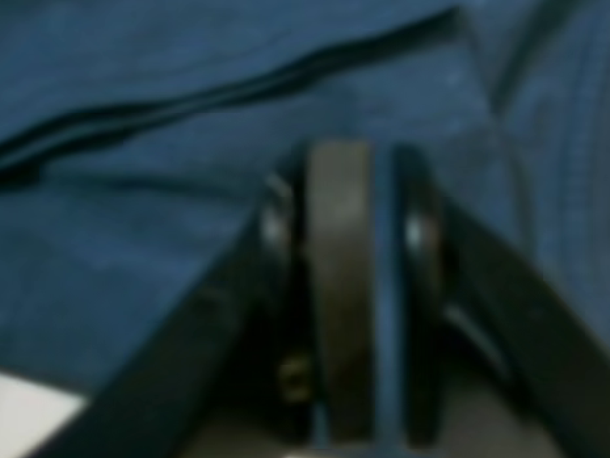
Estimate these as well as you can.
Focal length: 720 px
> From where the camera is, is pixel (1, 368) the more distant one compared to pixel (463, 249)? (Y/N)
Y
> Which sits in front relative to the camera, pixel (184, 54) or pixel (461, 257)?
I'd say pixel (461, 257).
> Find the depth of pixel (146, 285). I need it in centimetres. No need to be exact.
Roughly 19 cm from the viewpoint.
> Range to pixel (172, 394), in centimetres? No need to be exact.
7 cm, roughly.
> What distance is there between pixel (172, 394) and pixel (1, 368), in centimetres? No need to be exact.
It's about 14 cm.
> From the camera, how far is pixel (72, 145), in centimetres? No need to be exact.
About 20 cm.
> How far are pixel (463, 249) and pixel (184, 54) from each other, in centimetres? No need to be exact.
Estimated: 13 cm.
